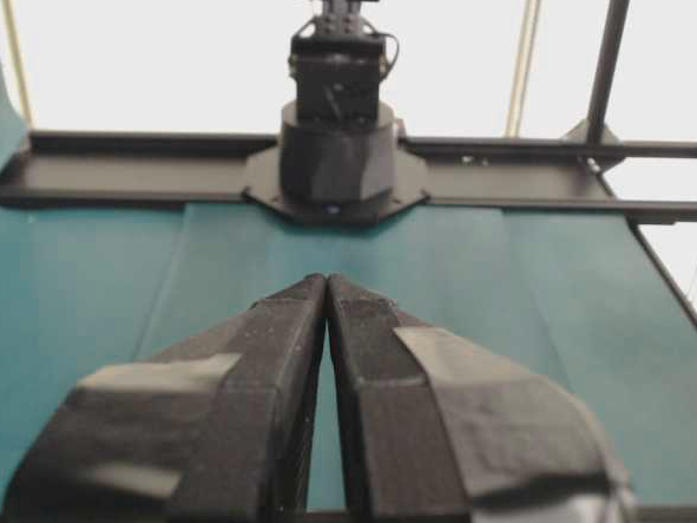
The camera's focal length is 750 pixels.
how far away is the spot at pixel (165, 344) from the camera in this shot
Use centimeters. 56.9 centimeters
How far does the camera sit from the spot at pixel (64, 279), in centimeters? 64.3 centimeters
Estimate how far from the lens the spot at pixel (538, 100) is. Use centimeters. 129.0 centimeters
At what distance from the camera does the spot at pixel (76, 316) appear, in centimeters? 59.7 centimeters
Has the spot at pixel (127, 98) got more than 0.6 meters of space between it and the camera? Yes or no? yes
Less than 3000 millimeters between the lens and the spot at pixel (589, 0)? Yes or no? yes
